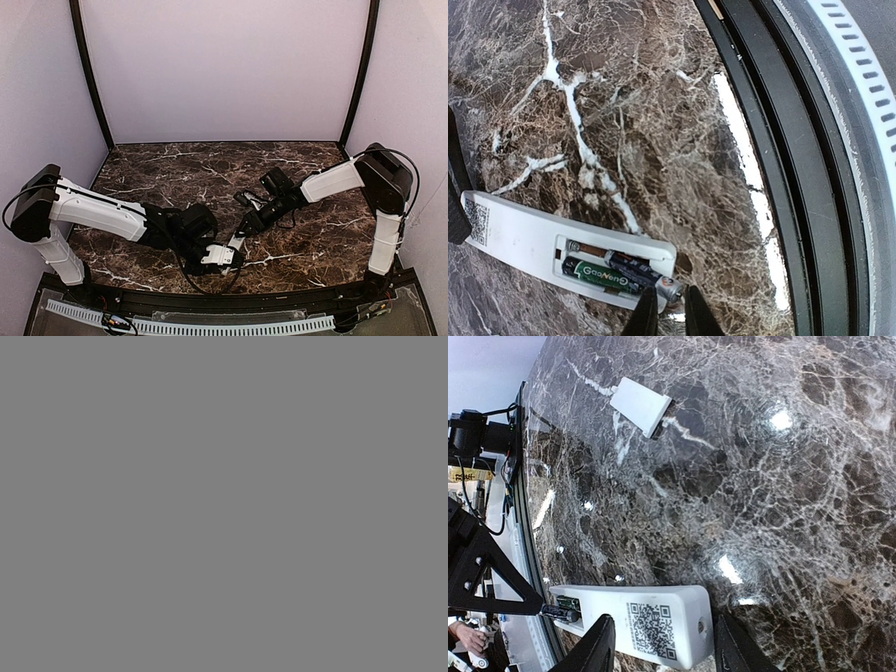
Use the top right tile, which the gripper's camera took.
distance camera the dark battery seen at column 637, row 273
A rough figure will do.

10 centimeters

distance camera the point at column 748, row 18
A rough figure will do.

14 centimeters

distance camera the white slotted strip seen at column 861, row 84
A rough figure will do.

12 centimeters

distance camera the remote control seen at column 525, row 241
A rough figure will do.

11 centimeters

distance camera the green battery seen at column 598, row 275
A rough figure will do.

11 centimeters

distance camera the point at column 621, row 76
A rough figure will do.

14 centimeters

